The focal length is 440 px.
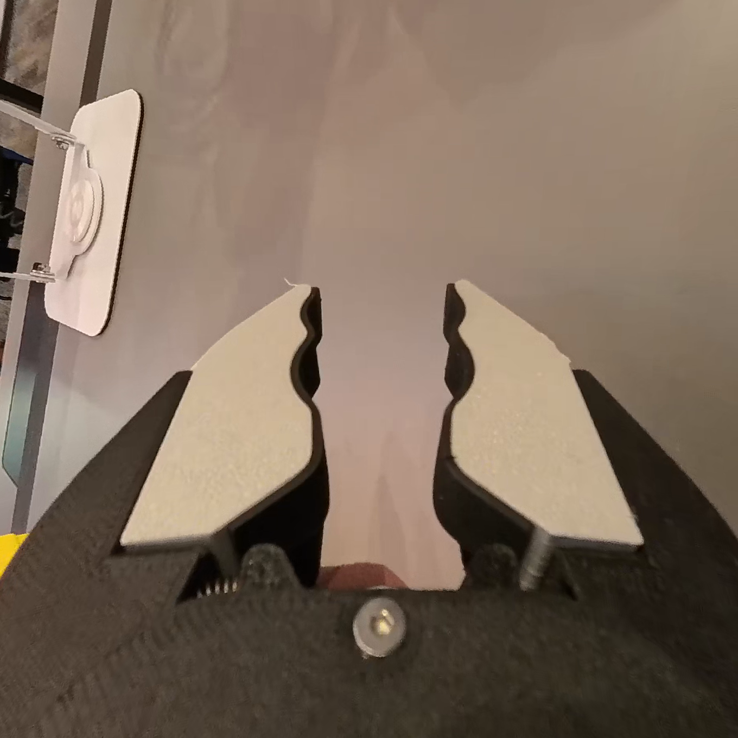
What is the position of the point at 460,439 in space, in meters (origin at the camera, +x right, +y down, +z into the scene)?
(0.016, 0.012, 0.078)

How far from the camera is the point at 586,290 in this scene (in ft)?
0.494

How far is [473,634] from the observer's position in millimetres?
51

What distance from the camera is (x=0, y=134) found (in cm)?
337.5

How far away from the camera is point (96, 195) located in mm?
404

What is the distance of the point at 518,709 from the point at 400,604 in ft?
0.048

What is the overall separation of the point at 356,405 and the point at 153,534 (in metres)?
0.153

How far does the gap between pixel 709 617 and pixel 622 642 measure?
0.015m

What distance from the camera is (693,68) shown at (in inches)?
5.01

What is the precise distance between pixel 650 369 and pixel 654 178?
0.064 meters

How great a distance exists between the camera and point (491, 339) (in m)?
0.100

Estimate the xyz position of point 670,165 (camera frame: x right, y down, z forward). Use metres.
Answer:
(0.099, -0.067, 0.133)

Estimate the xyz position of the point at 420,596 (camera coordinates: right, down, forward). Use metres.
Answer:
(0.006, 0.026, 0.055)

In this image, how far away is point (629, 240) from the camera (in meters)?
0.141

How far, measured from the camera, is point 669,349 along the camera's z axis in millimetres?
136

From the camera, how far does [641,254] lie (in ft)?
0.457

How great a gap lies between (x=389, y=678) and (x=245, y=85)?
0.331m
